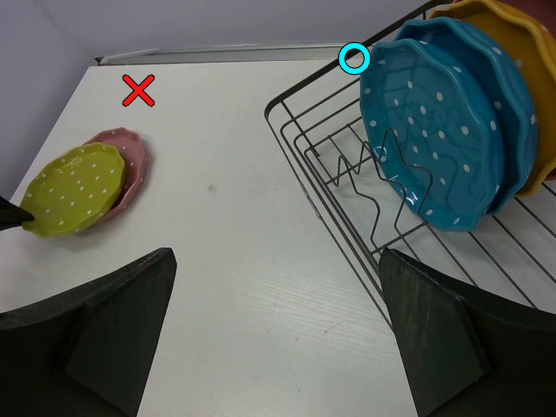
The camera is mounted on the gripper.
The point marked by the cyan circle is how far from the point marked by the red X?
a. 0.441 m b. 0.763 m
a
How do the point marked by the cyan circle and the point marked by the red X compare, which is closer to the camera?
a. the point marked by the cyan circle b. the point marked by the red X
a
